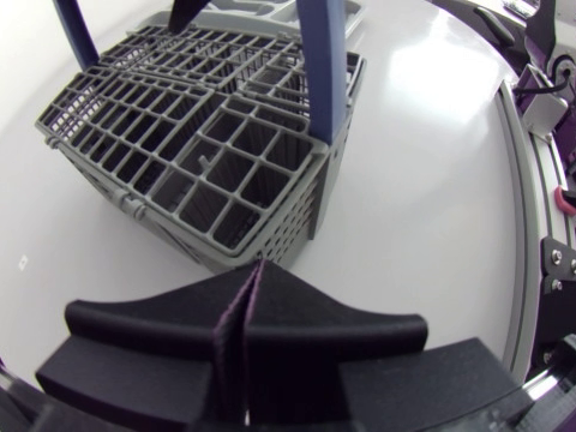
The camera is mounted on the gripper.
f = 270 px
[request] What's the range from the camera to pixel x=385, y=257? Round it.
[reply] Pixel x=385, y=257 sits about 8 inches away.
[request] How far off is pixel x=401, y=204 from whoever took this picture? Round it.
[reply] Pixel x=401, y=204 sits about 9 inches away.
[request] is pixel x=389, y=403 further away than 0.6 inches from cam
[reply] Yes
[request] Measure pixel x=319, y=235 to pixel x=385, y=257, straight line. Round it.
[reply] About 2 inches, straight-line.
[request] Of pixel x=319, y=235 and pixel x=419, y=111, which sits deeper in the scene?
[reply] Pixel x=419, y=111.
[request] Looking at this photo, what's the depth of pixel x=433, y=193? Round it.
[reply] About 10 inches from the camera.
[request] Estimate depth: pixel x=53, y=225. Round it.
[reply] Roughly 9 inches from the viewpoint.
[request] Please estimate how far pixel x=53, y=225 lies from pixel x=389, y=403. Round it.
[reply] About 14 inches apart.
